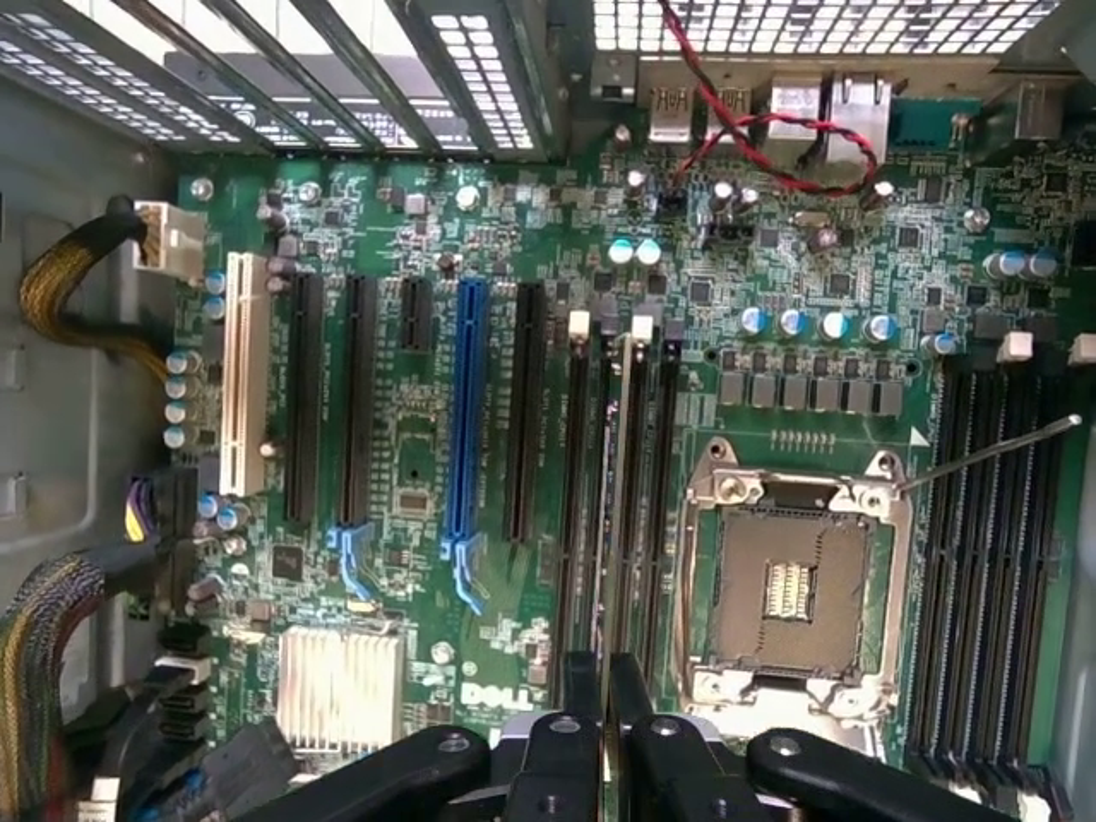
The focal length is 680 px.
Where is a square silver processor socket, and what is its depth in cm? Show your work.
Position in the image: (792, 584)
Opposite edges: (675, 584), (902, 604)
Size in pixels = √((902 − 675)² + (604 − 584)²) = 228 px
Physical size ≈ 7.7 cm
Depth = focal length × physical size / size in pixels = 680 × 7.7 / 228 = 23.0 cm
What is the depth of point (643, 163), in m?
0.231
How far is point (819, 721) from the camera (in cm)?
23.0
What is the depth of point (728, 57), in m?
0.192
